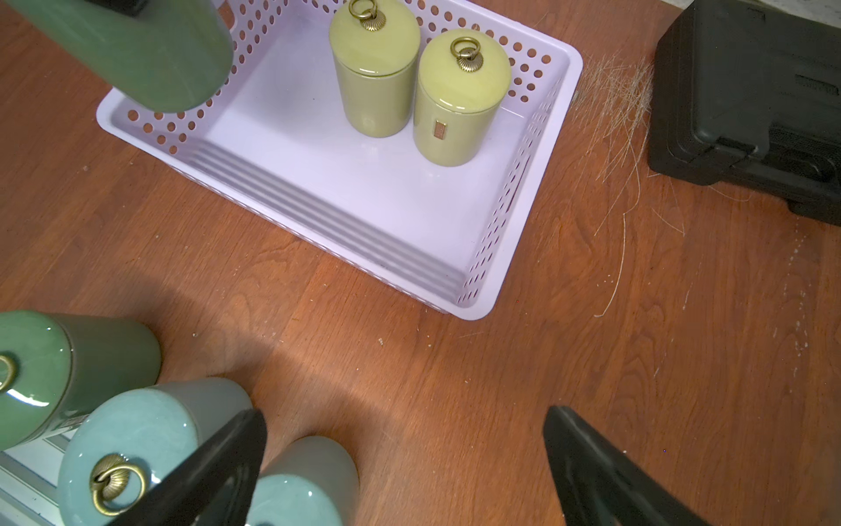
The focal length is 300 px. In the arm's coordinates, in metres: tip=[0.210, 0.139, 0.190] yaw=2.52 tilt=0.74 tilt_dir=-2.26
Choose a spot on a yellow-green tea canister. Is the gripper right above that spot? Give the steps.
Yellow-green tea canister: at (465, 68)
Spot straight below the gripper: (396, 377)
Gap right in the picture ≈ 0.048 m
Gap up in the picture ≈ 0.226 m
Picture right, in the arm's axes = (cos(yaw), sin(yaw)) = (cos(2.52), sin(2.52)) = (-0.813, 0.582)
Picture up, in the arm's axes = (-sin(yaw), cos(yaw)) = (-0.582, -0.813)
Move = gap right · picture right + gap up · picture up = 0.048 · (-0.813, 0.582) + 0.226 · (-0.582, -0.813) = (-0.171, -0.156) m
New position = tip + move = (0.210, 0.139) + (-0.171, -0.156) = (0.039, -0.017) m
Length of the move = √((-0.171)² + (-0.156)²) = 0.231 m
Lined up (within 0.02 m)? 0.231 ≥ 0.02, so no
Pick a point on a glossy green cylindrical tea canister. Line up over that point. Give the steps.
Glossy green cylindrical tea canister: at (71, 360)
Spot straight below the gripper: (396, 377)
Gap right in the picture ≈ -0.210 m
Gap up in the picture ≈ 0.015 m
Picture right, in the arm's axes = (cos(yaw), sin(yaw)) = (cos(2.52), sin(2.52)) = (-0.813, 0.582)
Picture up, in the arm's axes = (-sin(yaw), cos(yaw)) = (-0.582, -0.813)
Move = gap right · picture right + gap up · picture up = -0.210 · (-0.813, 0.582) + 0.015 · (-0.582, -0.813) = (0.162, -0.134) m
New position = tip + move = (0.210, 0.139) + (0.162, -0.134) = (0.372, 0.005) m
Length of the move = √(0.162² + (-0.134)²) = 0.210 m
Lined up before the move (within 0.02 m)? 0.210 ≥ 0.02, so no
